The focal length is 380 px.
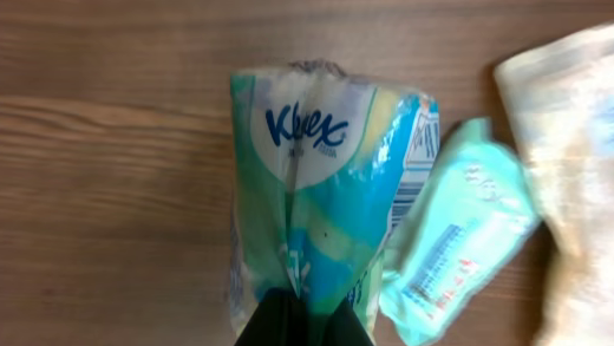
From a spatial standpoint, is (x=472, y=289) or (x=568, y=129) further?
(x=472, y=289)

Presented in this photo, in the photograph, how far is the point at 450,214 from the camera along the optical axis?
216 millimetres

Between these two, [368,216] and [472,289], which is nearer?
[368,216]

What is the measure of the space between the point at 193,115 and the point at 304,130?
15.4 centimetres

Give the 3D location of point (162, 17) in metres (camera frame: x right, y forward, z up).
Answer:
(-0.080, 0.212, 0.086)

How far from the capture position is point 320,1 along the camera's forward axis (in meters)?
0.22

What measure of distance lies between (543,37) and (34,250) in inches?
13.04

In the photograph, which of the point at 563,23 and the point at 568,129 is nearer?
the point at 568,129

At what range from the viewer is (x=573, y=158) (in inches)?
8.27

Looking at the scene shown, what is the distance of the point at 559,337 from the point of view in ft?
0.78

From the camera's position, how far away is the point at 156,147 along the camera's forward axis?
22.2 centimetres

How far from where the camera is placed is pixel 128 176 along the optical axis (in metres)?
0.22

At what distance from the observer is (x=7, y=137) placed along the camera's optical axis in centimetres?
21.6

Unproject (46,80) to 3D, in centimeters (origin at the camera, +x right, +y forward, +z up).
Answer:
(-14.5, 21.3, 5.1)

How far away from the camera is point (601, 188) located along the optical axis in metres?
0.21

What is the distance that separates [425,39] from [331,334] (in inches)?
7.86

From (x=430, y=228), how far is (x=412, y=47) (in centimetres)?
10.5
